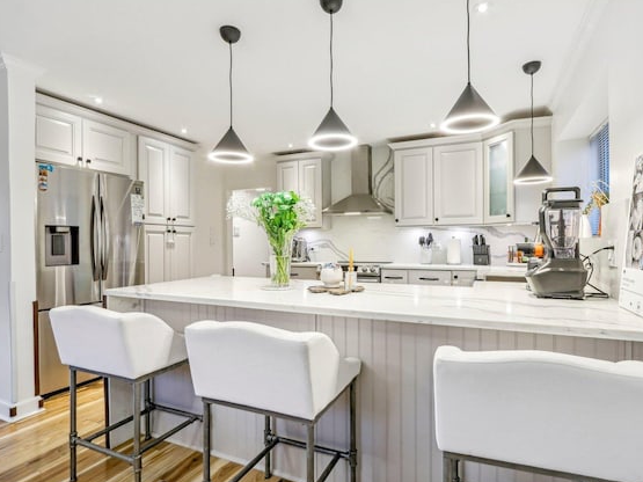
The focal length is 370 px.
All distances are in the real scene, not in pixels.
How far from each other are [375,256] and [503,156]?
1.91 metres

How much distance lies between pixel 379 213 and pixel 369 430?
3092mm

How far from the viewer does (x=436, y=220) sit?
4045mm

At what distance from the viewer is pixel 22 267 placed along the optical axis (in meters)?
2.66

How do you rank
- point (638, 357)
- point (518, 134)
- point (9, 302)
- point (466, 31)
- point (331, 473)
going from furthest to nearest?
point (518, 134) → point (9, 302) → point (466, 31) → point (331, 473) → point (638, 357)

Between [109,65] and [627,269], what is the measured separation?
322cm

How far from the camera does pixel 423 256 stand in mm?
4322

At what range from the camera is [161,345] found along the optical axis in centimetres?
174

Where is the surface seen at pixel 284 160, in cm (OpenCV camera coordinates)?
(-49, -109, 497)

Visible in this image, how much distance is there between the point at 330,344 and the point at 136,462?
1.14 m

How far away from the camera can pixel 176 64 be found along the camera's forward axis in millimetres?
2605

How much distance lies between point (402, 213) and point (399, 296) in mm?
2627

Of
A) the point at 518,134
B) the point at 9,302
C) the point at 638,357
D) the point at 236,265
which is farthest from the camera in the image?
the point at 236,265

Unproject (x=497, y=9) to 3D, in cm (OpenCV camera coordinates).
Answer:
(95, -125, 193)

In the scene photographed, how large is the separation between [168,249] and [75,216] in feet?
3.80

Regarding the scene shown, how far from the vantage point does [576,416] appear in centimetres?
86

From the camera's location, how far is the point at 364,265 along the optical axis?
414 cm

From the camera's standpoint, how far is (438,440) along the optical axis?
1.02m

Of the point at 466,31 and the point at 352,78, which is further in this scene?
the point at 352,78

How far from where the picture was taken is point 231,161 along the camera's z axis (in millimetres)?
2480

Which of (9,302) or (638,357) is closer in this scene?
(638,357)

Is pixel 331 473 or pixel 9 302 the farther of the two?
pixel 9 302

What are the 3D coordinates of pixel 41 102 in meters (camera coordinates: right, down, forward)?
(-2.22, -1.10, 3.02)
